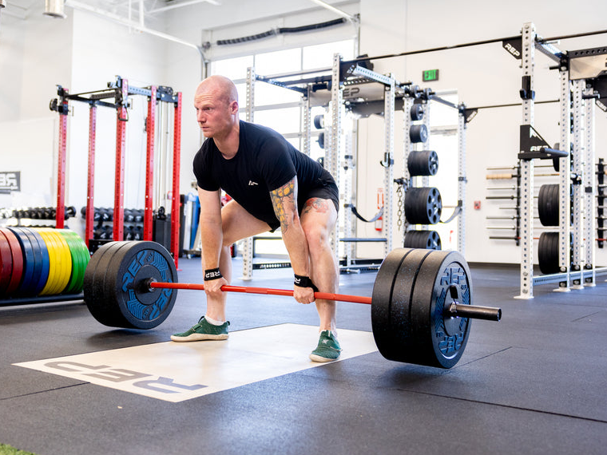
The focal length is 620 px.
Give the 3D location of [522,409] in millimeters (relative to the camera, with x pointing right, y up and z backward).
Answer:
(563, -470, -1648)

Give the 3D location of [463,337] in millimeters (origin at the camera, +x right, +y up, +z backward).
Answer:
(536, -368, -2132)

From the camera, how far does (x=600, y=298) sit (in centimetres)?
481

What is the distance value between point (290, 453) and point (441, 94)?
340 inches

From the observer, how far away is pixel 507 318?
3.60 m

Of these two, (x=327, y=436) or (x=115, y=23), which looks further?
(x=115, y=23)

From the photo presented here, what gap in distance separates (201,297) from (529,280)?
8.10 ft

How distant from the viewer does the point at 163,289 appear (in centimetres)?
287

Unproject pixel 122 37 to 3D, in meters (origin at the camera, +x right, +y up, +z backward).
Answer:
(-3.24, 3.41, -10.91)

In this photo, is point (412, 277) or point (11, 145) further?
point (11, 145)

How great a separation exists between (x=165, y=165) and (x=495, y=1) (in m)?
5.86

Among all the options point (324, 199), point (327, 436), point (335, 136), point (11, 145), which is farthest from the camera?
point (11, 145)

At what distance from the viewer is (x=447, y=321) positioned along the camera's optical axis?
1988 mm

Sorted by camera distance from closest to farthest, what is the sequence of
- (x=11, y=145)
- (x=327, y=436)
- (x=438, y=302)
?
(x=327, y=436)
(x=438, y=302)
(x=11, y=145)

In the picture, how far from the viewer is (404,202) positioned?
6028 mm

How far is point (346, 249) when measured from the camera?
764 cm

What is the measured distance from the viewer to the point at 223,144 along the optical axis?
2210mm

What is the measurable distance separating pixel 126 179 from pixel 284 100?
3145 millimetres

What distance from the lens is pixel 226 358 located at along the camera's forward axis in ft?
7.37

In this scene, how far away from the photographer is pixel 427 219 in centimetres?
587

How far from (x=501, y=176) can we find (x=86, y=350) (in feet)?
24.1

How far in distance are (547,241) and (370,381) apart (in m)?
4.62
